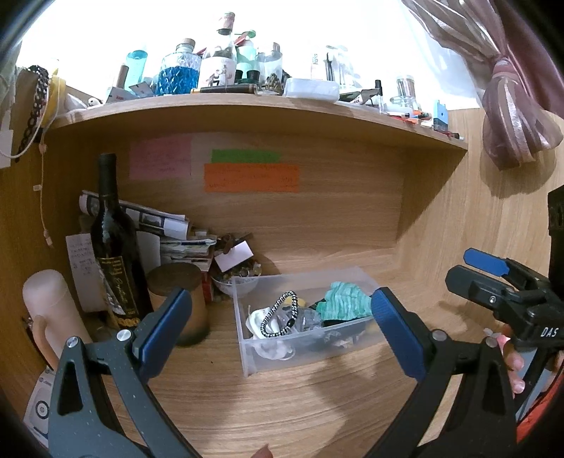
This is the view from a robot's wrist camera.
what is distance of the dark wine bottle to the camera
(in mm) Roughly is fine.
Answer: Approximately 210mm
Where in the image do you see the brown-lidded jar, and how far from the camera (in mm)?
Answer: x=197, y=311, 283mm
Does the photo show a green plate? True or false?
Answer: False
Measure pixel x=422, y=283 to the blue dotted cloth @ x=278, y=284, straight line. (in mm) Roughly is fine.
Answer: I don't see a blue dotted cloth.
